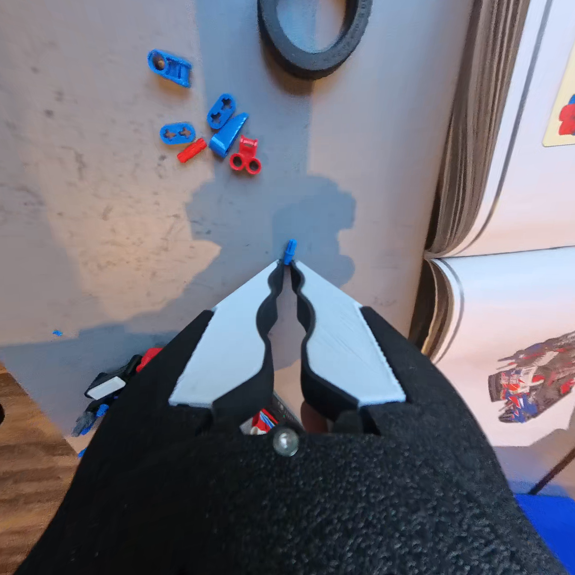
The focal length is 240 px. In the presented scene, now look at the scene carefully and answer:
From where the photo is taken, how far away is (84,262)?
0.143 metres

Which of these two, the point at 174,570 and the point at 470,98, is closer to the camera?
the point at 174,570

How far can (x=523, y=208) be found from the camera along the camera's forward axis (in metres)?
0.114

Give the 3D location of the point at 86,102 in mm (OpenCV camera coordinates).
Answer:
(-90, -82, 108)

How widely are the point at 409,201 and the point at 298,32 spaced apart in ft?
0.318

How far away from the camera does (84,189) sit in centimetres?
12.4

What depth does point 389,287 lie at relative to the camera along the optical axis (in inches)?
6.71

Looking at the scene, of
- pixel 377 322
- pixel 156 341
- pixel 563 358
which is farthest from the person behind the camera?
pixel 563 358

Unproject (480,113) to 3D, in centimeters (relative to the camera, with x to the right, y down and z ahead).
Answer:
(8.5, -7.6, 10.6)

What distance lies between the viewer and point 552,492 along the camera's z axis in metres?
0.390

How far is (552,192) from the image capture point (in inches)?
4.35

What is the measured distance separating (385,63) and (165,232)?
13.7 centimetres

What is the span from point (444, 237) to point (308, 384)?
11.9 centimetres

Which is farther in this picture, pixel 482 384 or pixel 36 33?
pixel 482 384

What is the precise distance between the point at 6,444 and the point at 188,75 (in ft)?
6.723

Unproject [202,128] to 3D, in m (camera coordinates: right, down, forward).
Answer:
(-0.041, -0.077, 0.116)

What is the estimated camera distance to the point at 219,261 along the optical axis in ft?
0.493

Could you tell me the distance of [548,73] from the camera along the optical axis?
90 millimetres

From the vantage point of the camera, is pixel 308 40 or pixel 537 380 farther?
pixel 537 380

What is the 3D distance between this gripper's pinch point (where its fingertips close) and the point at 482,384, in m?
0.226

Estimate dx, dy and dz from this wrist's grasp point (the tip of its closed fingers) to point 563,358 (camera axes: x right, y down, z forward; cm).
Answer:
(22.5, 7.2, 4.4)

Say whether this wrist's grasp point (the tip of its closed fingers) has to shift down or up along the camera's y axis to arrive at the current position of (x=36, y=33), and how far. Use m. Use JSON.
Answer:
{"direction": "up", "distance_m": 0.087}

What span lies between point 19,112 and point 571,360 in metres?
0.396

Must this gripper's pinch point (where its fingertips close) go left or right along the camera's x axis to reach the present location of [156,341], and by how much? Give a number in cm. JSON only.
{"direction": "left", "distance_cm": 9.5}

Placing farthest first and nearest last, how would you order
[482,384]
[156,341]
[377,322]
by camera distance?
[482,384]
[156,341]
[377,322]

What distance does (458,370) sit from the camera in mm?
194

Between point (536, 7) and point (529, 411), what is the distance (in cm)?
34.1
